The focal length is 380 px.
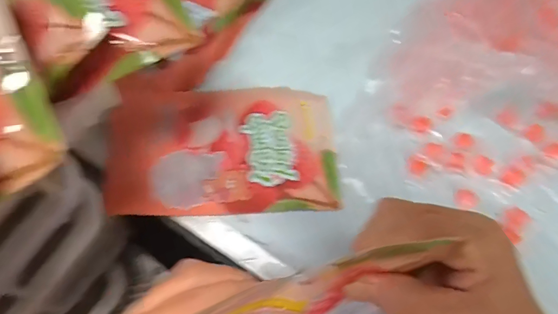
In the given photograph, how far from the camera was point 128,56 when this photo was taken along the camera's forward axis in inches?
11.13

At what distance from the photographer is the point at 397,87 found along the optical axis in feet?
1.614

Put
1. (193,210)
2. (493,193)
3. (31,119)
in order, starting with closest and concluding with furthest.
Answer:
(31,119)
(193,210)
(493,193)

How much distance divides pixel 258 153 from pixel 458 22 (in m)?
0.315

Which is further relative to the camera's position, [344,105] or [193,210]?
[344,105]

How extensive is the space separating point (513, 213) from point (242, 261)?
28.9cm

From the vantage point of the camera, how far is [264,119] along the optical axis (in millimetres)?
463

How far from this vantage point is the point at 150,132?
1.426ft

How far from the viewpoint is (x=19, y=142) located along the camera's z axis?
20.6cm

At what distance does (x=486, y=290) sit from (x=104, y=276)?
50.5 centimetres

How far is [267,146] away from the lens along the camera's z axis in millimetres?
439

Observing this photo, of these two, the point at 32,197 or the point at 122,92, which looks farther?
the point at 122,92

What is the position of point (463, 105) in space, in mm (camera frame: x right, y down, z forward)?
(233, -65, 481)

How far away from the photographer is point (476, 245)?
0.181 meters

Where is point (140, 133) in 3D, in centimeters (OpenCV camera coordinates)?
(-15.7, -2.7, 43.1)

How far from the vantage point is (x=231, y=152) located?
438 millimetres

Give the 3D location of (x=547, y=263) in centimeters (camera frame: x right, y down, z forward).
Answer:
(27.9, 11.1, 39.5)

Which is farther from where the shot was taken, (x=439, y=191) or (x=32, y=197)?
(x=439, y=191)

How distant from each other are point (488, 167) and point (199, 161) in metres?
0.337

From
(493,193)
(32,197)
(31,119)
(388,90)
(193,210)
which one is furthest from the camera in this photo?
(388,90)

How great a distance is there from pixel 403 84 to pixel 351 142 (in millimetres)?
121

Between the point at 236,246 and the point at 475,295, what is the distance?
241 millimetres

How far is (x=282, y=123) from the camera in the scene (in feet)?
1.492
